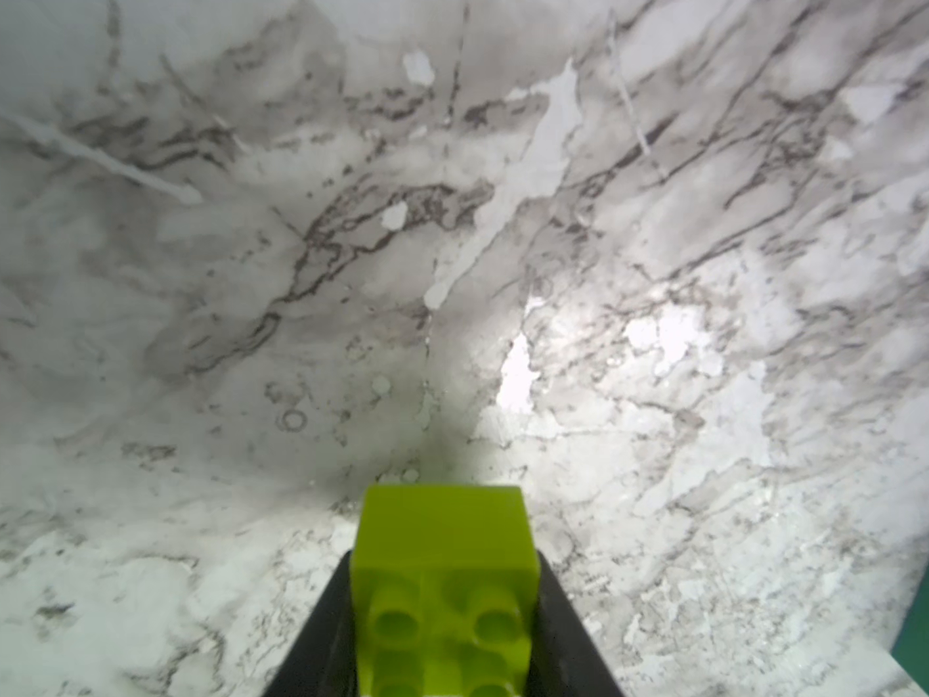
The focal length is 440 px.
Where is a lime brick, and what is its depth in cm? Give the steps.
Position in the image: (444, 560)
Endpoints: (352, 596), (537, 596)
Span in pixels = 537 - 352 = 185 px
Actual span ≈ 3.2 cm
Depth = focal length * actual span / span in pixels = 440 * 3.2 / 185 = 7.6 cm
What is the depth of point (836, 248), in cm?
9.3
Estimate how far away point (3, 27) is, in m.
0.063
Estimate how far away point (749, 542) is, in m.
0.129
